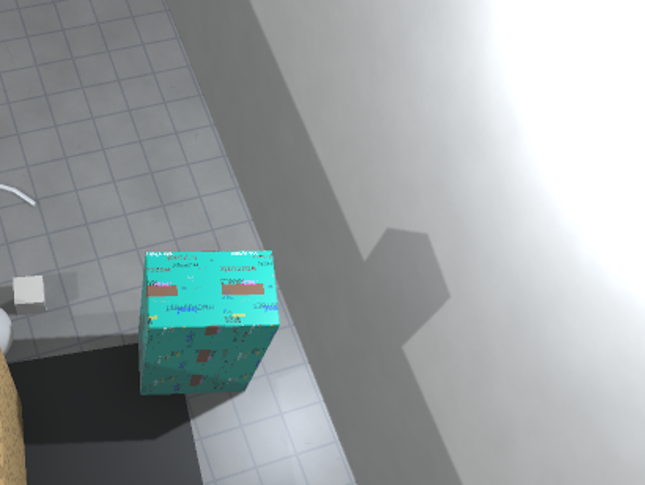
Of the box at <205, 320> and pixel <136, 296>, the more remote from the camera is pixel <136, 296>.
Measured point to point, the box at <205, 320> and pixel <136, 296> are 19.7 cm apart.
The depth of pixel <609, 180> is 56.1 cm.
Measured point to point, pixel <445, 2> and pixel <609, 180> are 20.9 cm apart.
Pixel <400, 249> has a depth from the camera of 84.8 cm.
